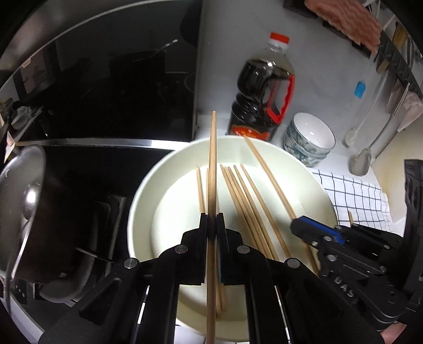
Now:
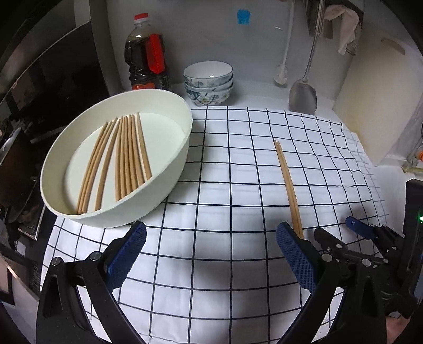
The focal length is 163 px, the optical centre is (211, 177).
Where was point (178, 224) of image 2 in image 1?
hidden
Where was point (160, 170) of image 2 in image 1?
hidden
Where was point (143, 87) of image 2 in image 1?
[259, 136]
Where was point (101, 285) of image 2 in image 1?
on the gripper
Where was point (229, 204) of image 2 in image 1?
hidden
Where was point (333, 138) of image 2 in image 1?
[375, 203]
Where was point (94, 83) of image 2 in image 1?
[174, 97]
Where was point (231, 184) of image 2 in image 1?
hidden
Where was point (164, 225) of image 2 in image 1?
hidden
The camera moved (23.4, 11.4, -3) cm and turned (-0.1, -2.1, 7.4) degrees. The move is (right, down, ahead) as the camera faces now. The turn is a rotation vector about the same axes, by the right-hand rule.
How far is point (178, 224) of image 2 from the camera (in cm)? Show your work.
Match in image 1: hidden, so can't triangulate
Depth ≈ 21.1 cm
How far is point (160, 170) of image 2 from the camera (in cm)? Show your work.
Match in image 1: hidden, so can't triangulate
Depth ≈ 16.4 cm
